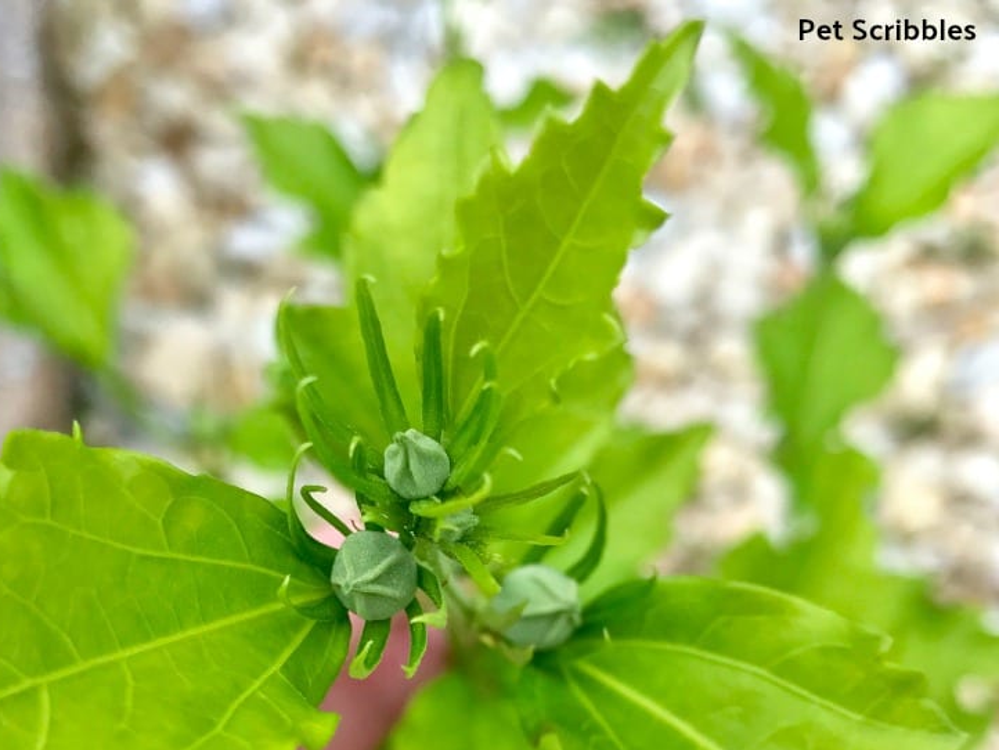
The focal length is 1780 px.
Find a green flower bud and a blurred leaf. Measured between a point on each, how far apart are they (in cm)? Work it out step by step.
Green flower bud: pixel (374, 574), depth ≈ 17.9 cm
Blurred leaf: pixel (555, 237), depth ≈ 18.3 cm
Gap in the image plane ≈ 3.9 cm
Depth gap = 18.3 − 17.9 = 0.4 cm
Distance = √(gap in the image plane² + depth gap²) = √(3.9² + 0.4²) = 3.9 cm
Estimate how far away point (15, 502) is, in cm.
17.5
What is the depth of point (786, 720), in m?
0.188
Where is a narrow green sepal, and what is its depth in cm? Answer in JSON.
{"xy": [379, 361], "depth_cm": 17.9}
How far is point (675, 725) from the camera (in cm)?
19.1
